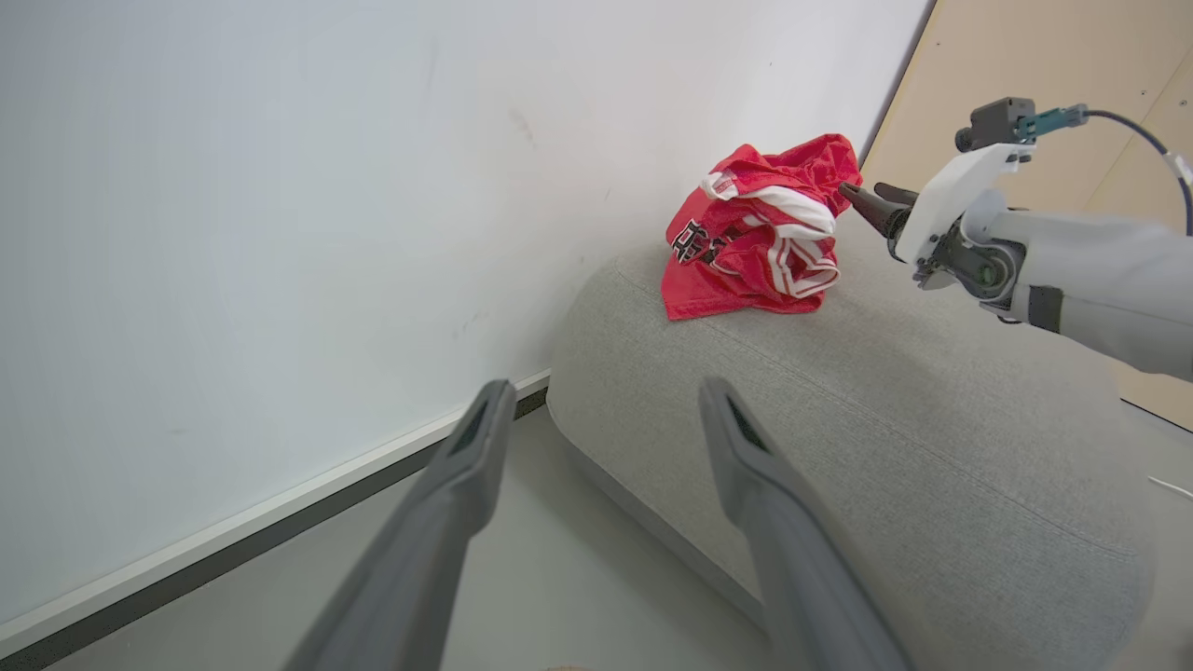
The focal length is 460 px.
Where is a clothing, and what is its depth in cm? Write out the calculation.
Location: (760, 243)
Edge pixels: (666, 231), (835, 222)
Size in the image = sqrt((835 - 666)^2 + (231 - 222)^2) = 169 px
Real size ≈ 15.2 cm
Depth = focal length * real size / size in the image = 460 * 15.2 / 169 = 41.4 cm
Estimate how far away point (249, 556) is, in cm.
48.4
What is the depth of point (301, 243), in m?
0.38
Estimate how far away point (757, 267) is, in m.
0.40
